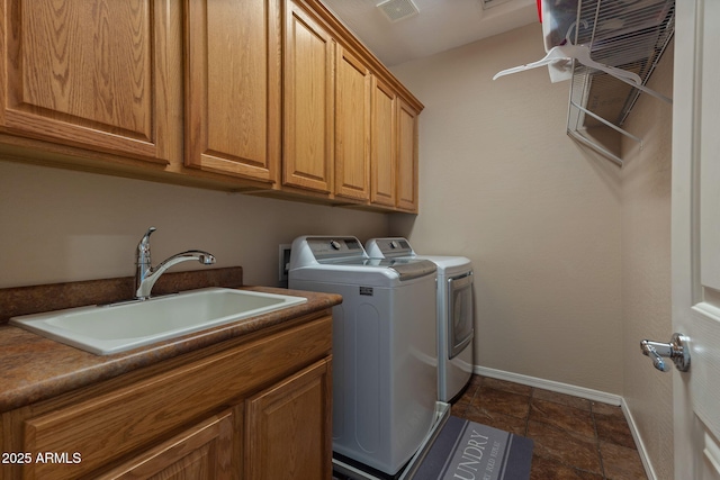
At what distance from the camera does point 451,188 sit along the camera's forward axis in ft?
8.57

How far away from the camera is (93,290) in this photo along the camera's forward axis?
1.06 metres

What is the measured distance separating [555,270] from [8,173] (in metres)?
2.81

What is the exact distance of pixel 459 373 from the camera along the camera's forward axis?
83.6 inches

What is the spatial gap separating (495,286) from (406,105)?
161cm

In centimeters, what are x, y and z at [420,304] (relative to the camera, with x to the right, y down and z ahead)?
(31, 33, 159)

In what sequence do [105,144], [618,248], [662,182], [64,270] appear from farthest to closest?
1. [618,248]
2. [662,182]
3. [64,270]
4. [105,144]

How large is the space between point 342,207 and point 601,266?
1816 mm

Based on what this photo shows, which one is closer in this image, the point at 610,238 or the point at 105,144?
the point at 105,144

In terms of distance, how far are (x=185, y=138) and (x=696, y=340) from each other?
4.44ft

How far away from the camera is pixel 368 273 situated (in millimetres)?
1444

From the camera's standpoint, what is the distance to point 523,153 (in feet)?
7.64

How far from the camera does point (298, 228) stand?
1.95 meters

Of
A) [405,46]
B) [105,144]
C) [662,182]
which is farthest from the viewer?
[405,46]

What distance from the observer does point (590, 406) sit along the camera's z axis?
2037 millimetres

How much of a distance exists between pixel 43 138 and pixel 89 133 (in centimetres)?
9

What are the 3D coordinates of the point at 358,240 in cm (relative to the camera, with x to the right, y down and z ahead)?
(-1, 0, 233)

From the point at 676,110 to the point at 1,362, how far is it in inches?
54.3

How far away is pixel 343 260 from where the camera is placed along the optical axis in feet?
6.20

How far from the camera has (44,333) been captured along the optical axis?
0.75 metres

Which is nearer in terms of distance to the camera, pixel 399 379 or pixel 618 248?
pixel 399 379

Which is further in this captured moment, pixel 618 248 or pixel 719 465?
pixel 618 248

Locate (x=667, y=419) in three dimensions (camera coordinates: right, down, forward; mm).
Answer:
(1168, 683, 1181)
